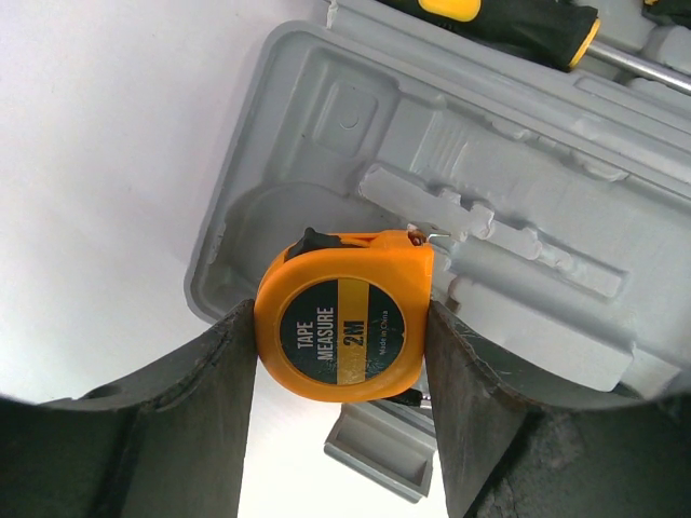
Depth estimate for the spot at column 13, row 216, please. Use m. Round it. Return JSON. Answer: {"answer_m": 0.22}
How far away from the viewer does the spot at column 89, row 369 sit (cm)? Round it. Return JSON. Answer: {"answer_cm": 23}
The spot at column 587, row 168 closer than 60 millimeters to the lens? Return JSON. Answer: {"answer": false}
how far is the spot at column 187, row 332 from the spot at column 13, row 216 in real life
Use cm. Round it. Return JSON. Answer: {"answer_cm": 11}
